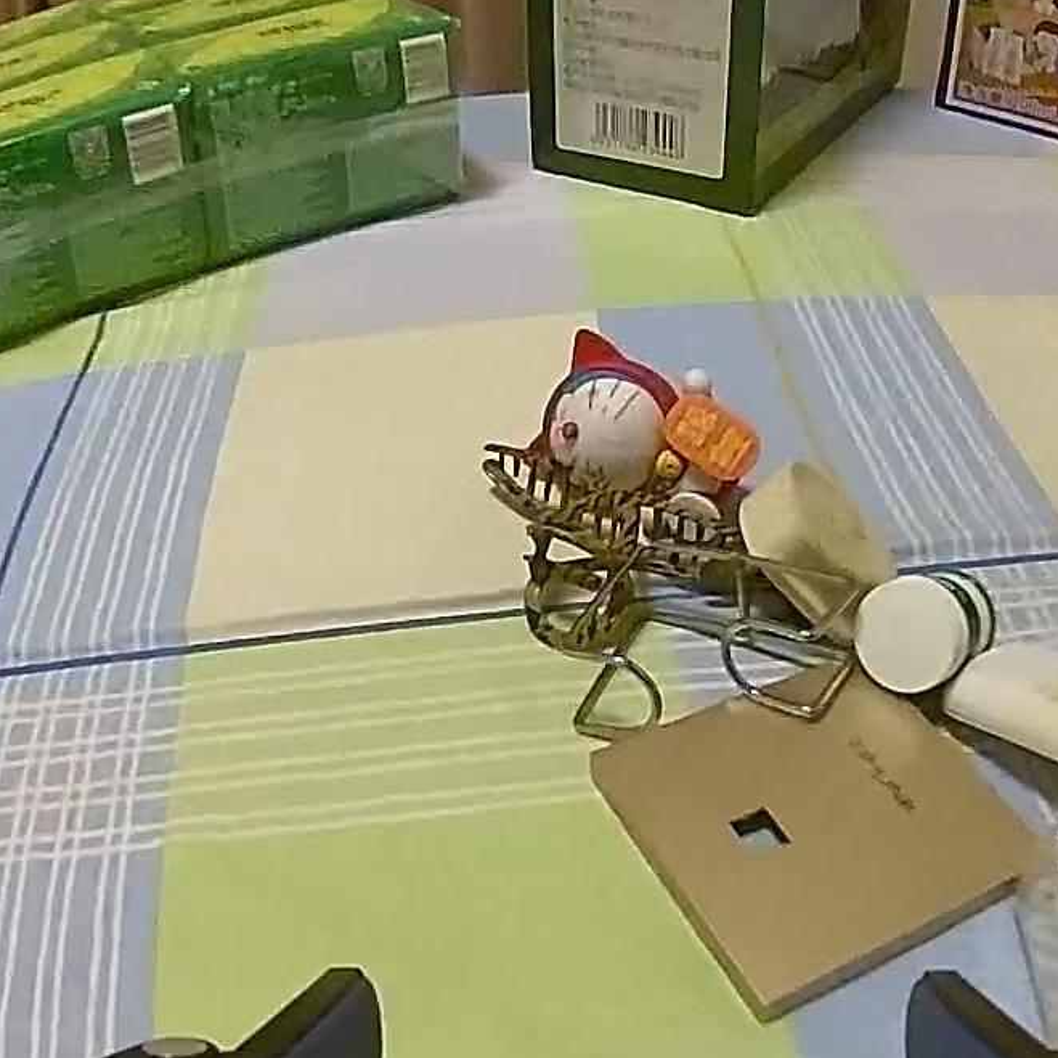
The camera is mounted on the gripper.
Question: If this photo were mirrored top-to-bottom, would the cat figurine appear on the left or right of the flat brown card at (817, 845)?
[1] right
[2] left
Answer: 2

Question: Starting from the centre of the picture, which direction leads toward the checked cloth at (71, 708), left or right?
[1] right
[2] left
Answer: 2

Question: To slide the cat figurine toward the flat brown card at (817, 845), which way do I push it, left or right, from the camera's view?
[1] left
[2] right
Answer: 2

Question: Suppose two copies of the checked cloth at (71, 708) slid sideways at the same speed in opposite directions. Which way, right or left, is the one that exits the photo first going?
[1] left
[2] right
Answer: 1

